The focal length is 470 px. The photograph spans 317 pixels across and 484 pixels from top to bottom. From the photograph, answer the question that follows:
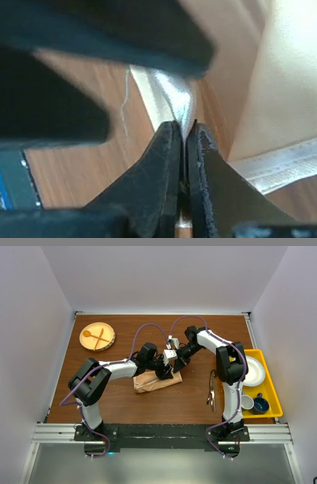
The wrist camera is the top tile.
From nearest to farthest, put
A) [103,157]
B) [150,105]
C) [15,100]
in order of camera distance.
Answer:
[15,100] < [150,105] < [103,157]

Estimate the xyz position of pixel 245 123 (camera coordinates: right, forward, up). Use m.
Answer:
(0.034, 0.181, -0.001)

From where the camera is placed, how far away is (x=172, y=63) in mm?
121

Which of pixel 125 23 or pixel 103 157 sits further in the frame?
pixel 103 157

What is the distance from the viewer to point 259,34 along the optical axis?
17.1 centimetres

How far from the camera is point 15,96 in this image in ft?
0.495

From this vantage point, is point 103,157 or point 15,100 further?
point 103,157

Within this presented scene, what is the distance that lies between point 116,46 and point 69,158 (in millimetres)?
228

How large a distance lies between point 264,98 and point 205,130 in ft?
0.151

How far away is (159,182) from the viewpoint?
9.5 centimetres

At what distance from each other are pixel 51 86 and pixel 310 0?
93mm

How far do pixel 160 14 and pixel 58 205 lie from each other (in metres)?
0.266

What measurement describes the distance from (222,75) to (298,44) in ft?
0.138

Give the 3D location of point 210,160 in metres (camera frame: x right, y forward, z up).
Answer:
(0.012, 0.109, -0.010)

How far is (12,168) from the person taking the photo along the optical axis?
39.9 centimetres

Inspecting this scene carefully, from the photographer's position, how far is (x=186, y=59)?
0.122m

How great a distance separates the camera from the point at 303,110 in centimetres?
16.3

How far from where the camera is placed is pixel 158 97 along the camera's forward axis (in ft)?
0.749

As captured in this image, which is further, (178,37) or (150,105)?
(150,105)

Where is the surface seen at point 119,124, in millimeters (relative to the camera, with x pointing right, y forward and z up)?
(-22, 266, -3)

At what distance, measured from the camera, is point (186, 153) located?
0.383 feet

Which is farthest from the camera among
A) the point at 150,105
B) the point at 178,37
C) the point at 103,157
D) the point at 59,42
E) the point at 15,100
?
the point at 103,157

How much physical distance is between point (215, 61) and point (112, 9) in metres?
0.091
